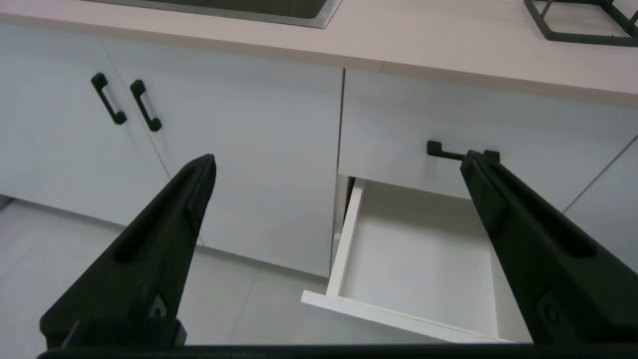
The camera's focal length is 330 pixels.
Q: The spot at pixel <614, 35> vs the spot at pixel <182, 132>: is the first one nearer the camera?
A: Yes.
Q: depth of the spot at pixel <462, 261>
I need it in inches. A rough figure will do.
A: About 26 inches.
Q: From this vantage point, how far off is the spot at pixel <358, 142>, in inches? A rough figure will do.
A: About 20 inches.
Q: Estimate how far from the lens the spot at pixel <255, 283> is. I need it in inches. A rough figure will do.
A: About 39 inches.
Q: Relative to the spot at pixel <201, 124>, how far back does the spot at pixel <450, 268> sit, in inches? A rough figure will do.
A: About 3 inches.
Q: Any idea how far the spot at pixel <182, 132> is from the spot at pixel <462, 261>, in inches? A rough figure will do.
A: About 24 inches.
